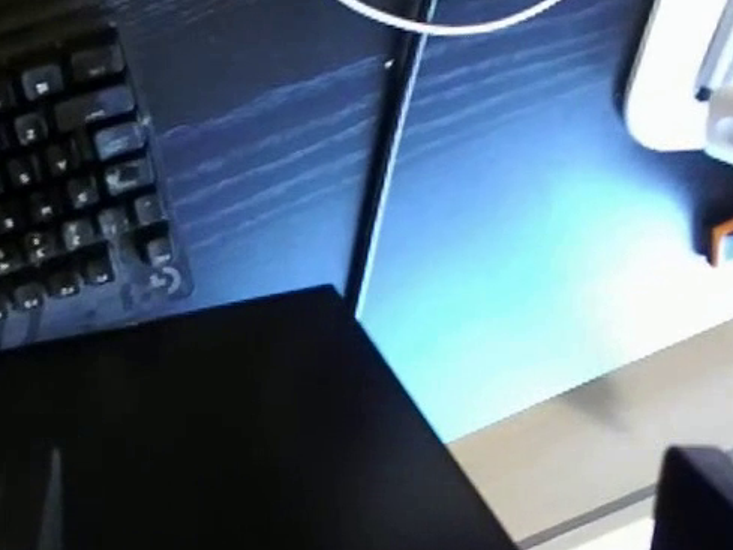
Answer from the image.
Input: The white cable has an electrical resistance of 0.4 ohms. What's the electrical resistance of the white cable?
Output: 0.4 ohms
Input: How far back from the lens is the point at (x=74, y=487)? (Unit: m) Leave out the unit.
Output: 0.41
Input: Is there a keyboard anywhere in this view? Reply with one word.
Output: Yes
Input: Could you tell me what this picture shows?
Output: A tilted view of a dark wood-grain desk lit by a bright bluish glow, with part of a black keyboard on the left, a large black flat shape in front, and a white cable and a white object near the top.
Input: How far into the scene is the spot near (x=240, y=408), counting from the camera? (Unit: m) Leave out the unit.
Output: 0.45
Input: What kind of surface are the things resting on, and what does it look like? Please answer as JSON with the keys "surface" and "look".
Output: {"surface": "desk or tabletop", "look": "dark with a wood-grain pattern, lit bluish-white on the right"}
